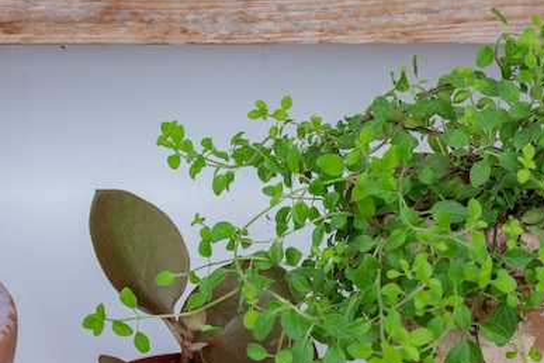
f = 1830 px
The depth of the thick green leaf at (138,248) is 36 in.
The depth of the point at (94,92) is 43 in.
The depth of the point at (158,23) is 37 in.
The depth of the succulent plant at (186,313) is 33 in.
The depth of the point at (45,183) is 44 in.
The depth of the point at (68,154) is 44 in.
